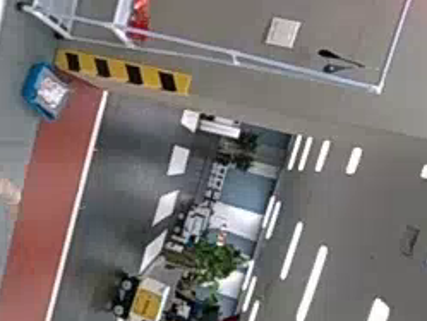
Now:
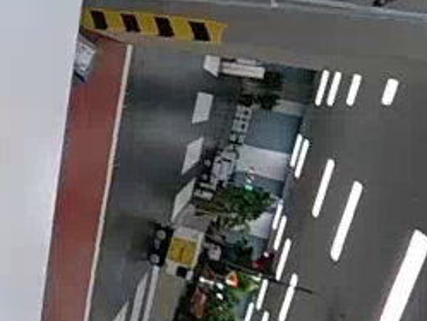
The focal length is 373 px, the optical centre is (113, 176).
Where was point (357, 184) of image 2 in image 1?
[323, 248]
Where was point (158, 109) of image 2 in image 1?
[132, 156]
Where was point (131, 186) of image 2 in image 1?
[97, 231]
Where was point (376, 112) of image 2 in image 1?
[341, 179]
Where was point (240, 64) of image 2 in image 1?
[218, 122]
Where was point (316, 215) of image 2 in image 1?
[284, 277]
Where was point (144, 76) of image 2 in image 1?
[119, 123]
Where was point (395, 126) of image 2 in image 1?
[357, 194]
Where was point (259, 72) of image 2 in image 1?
[235, 133]
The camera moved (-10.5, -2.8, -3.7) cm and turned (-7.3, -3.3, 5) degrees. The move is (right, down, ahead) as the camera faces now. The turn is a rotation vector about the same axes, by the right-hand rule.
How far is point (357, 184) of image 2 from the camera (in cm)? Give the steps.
In image 1: (323, 248)
Lens distortion: small
Corrected for the turn = (323, 248) rotated by (7.3, 3.3, -5) degrees = (353, 182)
Shift in x = 353 - 357 = -4 px, too small to triangulate
Depth by eye ≈ 554.0 cm
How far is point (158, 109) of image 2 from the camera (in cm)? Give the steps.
In image 1: (132, 156)
Lens distortion: small
Corrected for the turn = (132, 156) rotated by (7.3, 3.3, -5) degrees = (150, 105)
Shift in x = 150 - 158 = -8 px, too small to triangulate
Depth by eye ≈ 428.7 cm
